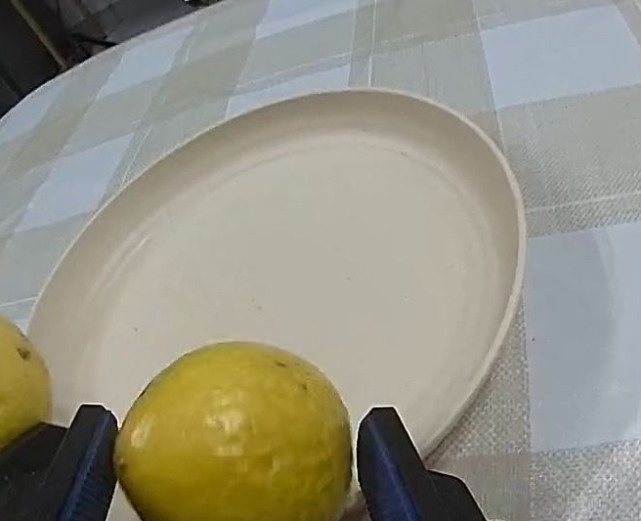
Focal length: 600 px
Tell me the distance between the camera and the surface at <4, 131>. Give it in centimeters.
=> ~52.4 centimeters
What distance is there between the surface at <382, 120> and the surface at <199, 238> (centimeters)?
=> ~9.5 centimeters
Report the point-to-point distance between the surface at <4, 131> and the surface at <233, 232>. Give it in centimeters.
=> ~39.9 centimeters
The surface at <177, 441> — depth (centimeters)?
=> ~9.9 centimeters
Now determine: the surface at <382, 120> or the surface at <50, 208>, which is farther from the camera?
=> the surface at <50, 208>
Estimate how far from the lens the surface at <577, 297> is. Give it in centimeters.
=> ~17.6 centimeters
